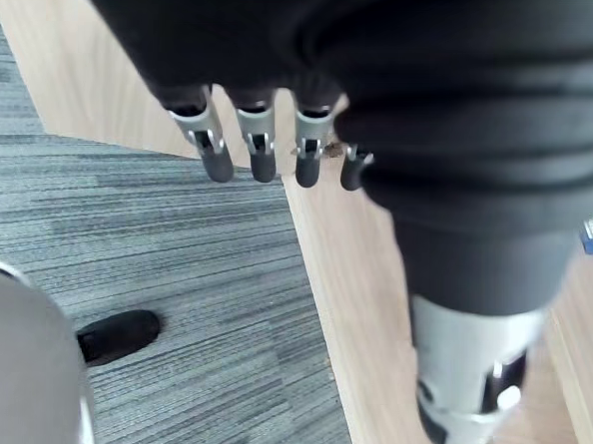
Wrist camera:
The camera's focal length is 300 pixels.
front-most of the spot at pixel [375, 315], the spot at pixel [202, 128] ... The spot at pixel [202, 128].
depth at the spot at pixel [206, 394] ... 51.2 centimeters.
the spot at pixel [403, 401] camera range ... 61.1 centimeters.
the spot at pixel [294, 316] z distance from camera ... 62.3 centimeters.
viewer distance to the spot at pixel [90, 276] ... 49.2 centimeters.
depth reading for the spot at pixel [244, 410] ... 53.0 centimeters.
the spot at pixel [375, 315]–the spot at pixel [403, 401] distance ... 18.6 centimeters.
